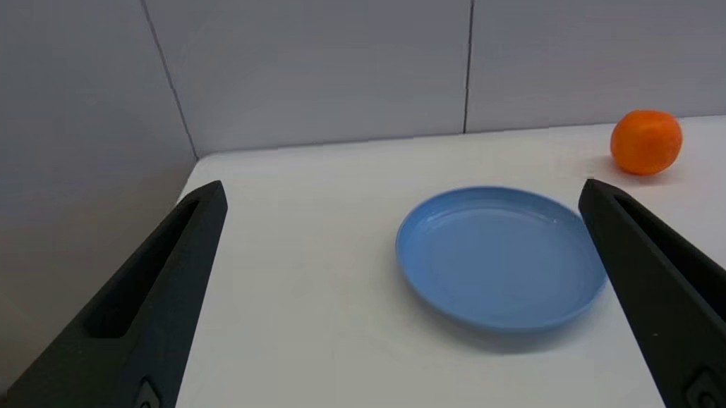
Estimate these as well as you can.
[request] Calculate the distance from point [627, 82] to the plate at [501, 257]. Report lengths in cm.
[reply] 36.4 cm
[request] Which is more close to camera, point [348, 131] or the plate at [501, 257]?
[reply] The plate at [501, 257]
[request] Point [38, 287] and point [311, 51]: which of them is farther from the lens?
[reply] Point [38, 287]
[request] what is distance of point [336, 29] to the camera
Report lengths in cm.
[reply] 58.3 cm
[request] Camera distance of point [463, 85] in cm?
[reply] 63.0 cm
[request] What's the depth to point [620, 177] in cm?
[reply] 55.2 cm
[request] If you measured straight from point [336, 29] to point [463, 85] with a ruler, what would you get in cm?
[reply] 18.8 cm
